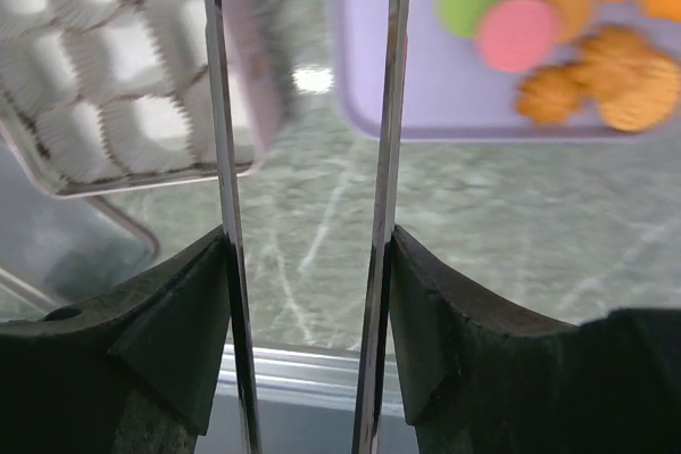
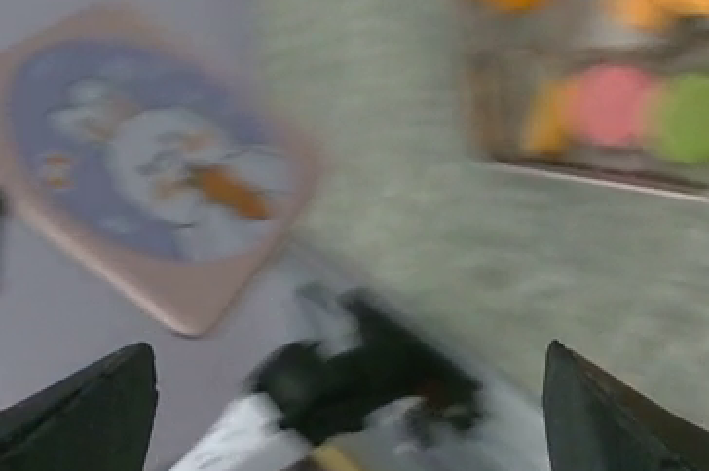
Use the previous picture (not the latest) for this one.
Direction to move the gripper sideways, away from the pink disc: left.
